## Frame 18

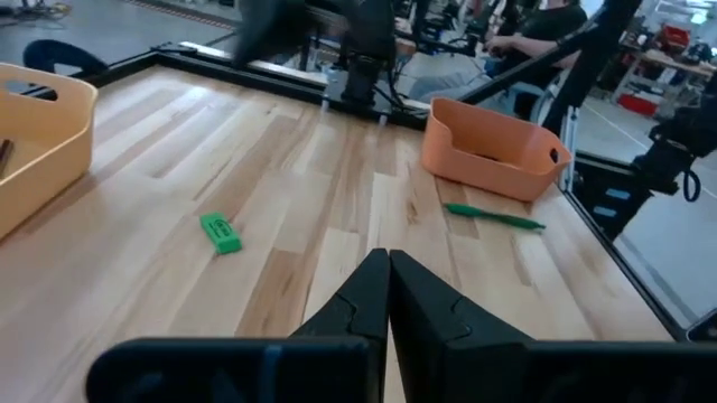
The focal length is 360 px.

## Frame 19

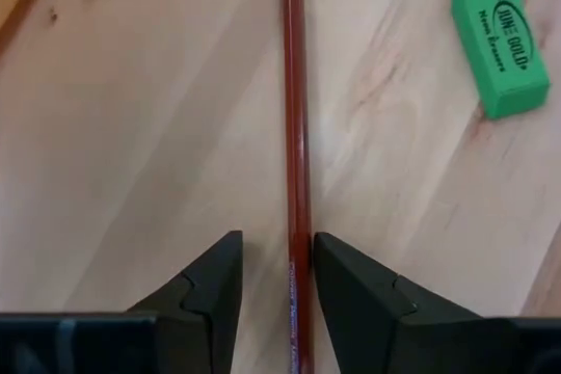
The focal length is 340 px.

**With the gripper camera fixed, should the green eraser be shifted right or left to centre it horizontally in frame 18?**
right

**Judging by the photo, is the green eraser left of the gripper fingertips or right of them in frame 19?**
right

